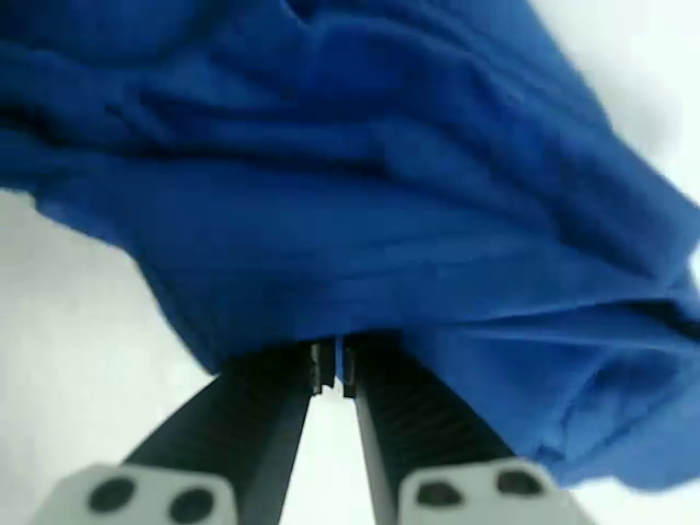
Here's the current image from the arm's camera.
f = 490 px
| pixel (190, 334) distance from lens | 0.134 metres. |
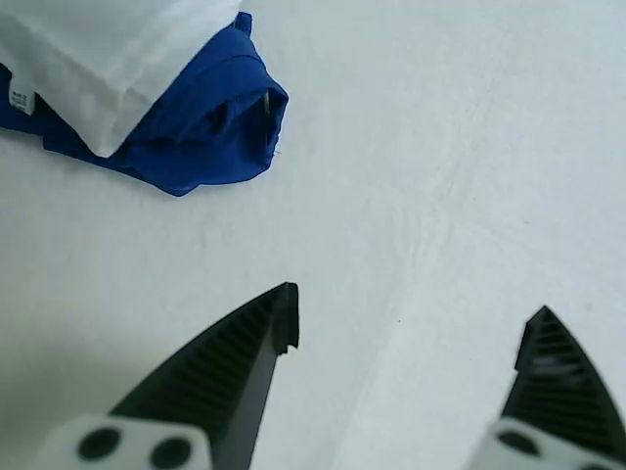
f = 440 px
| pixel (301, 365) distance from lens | 0.277 metres. |
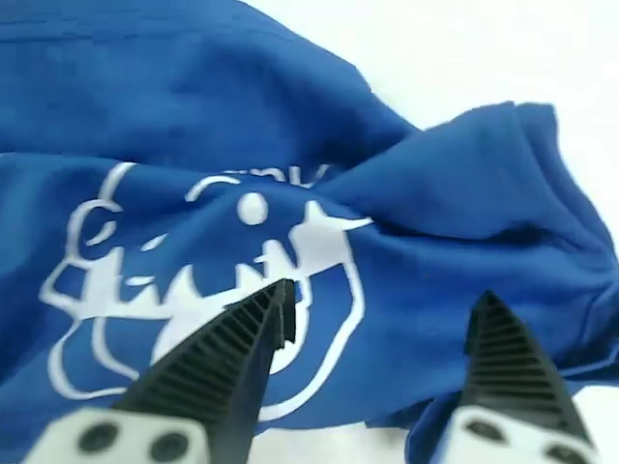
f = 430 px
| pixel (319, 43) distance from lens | 0.170 metres. |
